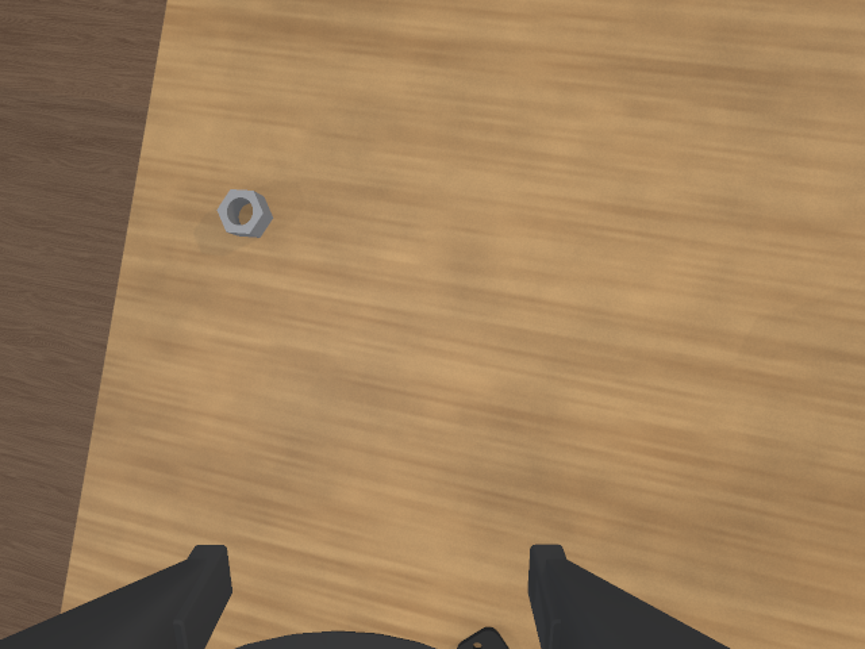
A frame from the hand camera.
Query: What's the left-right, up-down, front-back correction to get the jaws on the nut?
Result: left: 0.077 metres, up: 0.084 metres, forward: 0.129 metres
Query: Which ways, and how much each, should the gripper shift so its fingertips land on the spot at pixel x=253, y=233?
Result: left: 0.067 metres, up: 0.073 metres, forward: 0.121 metres
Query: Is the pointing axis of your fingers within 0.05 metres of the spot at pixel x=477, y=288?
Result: no
